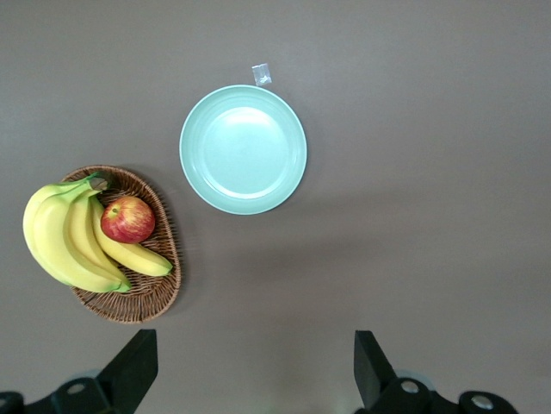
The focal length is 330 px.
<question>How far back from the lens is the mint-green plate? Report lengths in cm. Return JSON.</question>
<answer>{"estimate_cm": 52.9}</answer>
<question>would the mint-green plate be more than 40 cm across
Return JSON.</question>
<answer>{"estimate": false}</answer>
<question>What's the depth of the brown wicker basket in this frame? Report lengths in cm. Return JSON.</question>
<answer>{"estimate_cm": 58.5}</answer>
